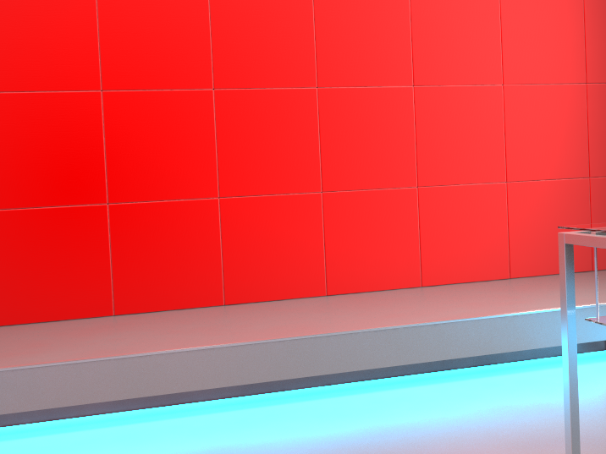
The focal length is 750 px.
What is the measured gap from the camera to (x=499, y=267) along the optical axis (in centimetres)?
389

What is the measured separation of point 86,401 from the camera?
8.34 feet

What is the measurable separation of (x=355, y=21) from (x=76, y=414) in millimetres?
2168

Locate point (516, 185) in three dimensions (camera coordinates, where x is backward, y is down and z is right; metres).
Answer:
(-3.90, -0.22, 1.10)

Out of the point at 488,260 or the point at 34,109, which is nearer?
the point at 34,109

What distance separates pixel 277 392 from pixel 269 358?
0.89 feet

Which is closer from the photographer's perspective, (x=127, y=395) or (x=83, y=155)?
(x=127, y=395)

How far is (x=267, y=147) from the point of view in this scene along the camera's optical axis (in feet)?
11.5

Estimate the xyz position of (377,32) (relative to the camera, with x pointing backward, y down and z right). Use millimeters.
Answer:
(-3629, -947, 364)

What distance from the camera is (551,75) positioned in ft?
12.9

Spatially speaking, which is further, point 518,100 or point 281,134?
point 518,100

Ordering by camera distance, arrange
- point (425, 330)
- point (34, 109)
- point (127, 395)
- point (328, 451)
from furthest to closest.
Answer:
point (34, 109) > point (425, 330) > point (127, 395) > point (328, 451)

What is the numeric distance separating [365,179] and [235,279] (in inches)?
31.2

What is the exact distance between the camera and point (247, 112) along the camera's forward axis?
3460mm

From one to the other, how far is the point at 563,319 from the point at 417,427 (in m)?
0.83

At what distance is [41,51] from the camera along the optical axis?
3179 millimetres

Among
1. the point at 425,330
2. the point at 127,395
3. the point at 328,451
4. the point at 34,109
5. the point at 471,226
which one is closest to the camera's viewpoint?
the point at 328,451

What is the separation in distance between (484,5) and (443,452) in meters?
2.41

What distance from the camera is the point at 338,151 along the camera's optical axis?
3.60m

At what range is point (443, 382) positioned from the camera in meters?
2.98

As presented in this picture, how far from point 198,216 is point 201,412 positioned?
1001 mm

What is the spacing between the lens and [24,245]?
320 centimetres

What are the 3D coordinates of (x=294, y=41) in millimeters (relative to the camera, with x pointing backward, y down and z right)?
(-3507, -877, -42)
